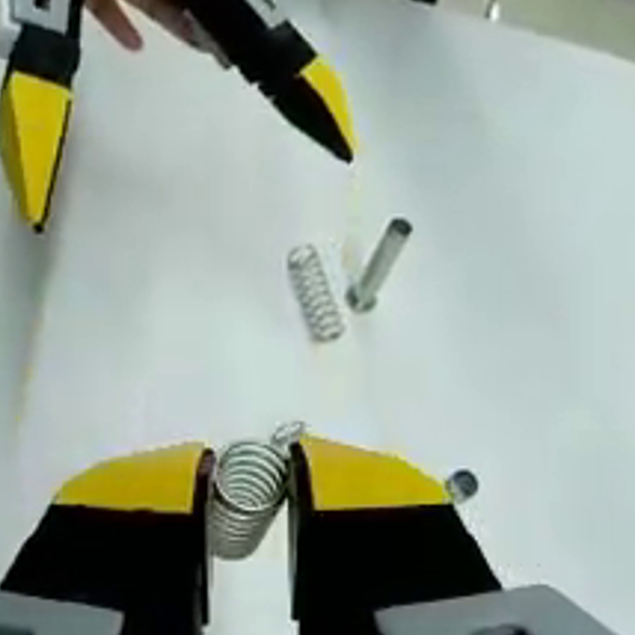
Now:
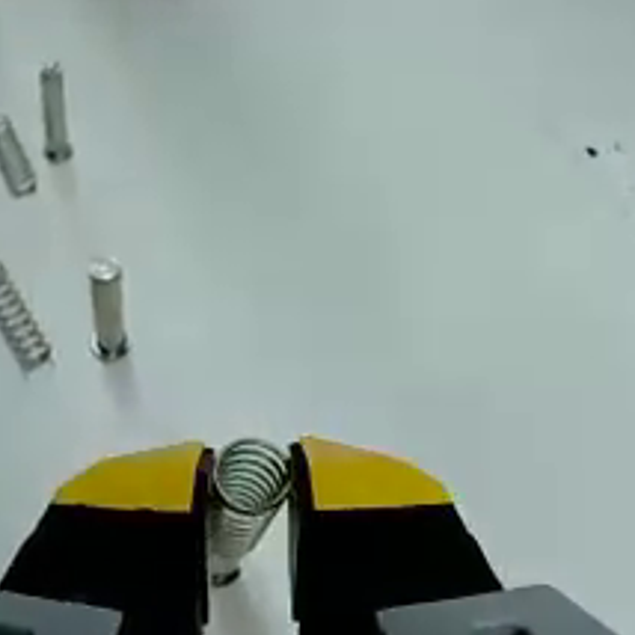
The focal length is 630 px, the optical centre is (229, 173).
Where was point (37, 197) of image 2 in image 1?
[337, 345]
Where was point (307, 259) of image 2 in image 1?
[571, 467]
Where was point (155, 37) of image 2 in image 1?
[448, 184]
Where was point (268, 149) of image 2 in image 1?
[548, 342]
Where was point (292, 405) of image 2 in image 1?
hidden
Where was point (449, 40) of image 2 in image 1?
out of view
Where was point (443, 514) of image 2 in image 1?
on the gripper
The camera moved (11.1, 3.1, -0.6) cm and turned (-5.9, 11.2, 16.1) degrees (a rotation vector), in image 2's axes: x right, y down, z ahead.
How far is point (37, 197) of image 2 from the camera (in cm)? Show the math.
Match in image 1: (337, 345)
Lens distortion: too large to triangulate
Depth ≈ 31.8 cm
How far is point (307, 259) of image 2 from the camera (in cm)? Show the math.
Match in image 1: (571, 467)
Lens distortion: too large to triangulate
Depth ≈ 31.0 cm
